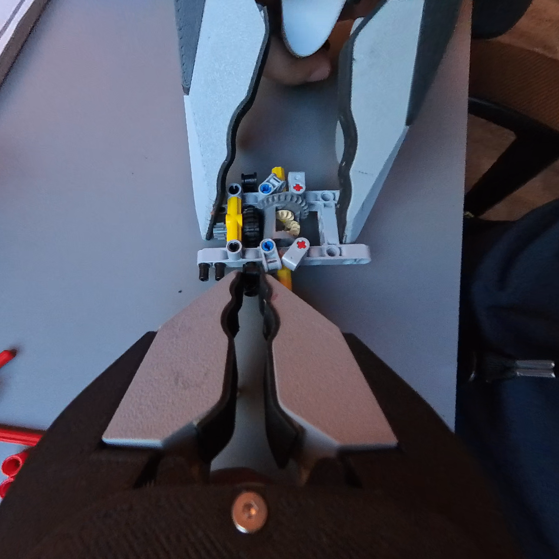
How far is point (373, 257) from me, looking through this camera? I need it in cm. 18.9cm.
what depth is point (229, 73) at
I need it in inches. 5.0in.
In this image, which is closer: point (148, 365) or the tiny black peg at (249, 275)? Point (148, 365).
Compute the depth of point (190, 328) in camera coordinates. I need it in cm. 9.3cm.
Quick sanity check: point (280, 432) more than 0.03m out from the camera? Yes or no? Yes.
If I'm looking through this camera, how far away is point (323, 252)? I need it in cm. 15.4cm.
